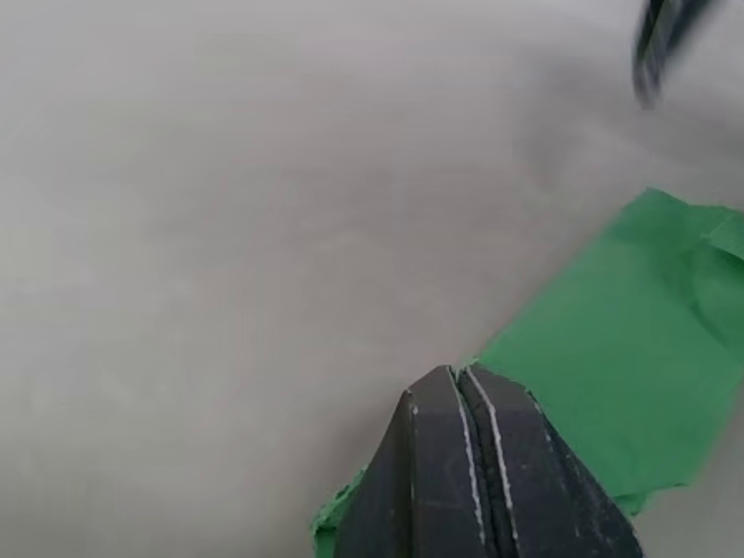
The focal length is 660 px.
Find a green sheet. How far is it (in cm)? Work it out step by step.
Pixel: (633, 348)
Opposite edges: (578, 255), (729, 408)
Size in the image = √((729 − 578)² + (408 − 255)²) = 215 px
Actual size ≈ 4.2 cm
Depth = focal length × actual size ÷ size in the image = 660 × 4.2 ÷ 215 = 12.9 cm
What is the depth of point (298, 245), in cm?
12.6
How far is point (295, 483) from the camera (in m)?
0.094
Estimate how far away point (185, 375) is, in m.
0.103
